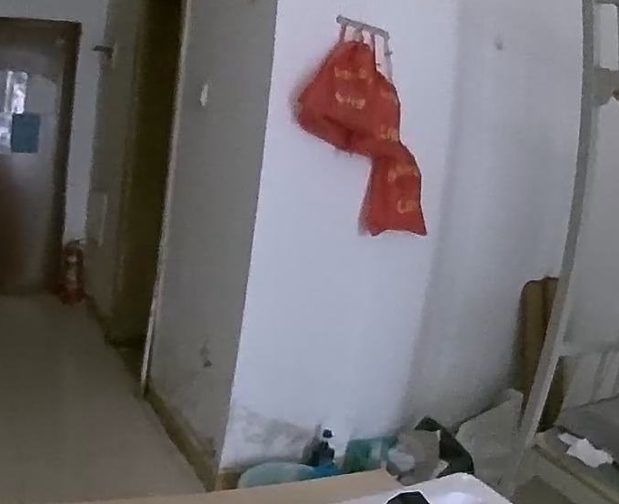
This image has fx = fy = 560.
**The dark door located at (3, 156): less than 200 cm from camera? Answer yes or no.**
No.

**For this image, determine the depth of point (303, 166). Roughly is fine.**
168 cm.

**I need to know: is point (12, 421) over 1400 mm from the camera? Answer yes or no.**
Yes.

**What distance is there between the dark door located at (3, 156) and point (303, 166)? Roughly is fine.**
273 cm.

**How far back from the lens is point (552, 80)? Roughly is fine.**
224 cm.

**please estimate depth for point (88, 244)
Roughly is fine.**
365 cm.

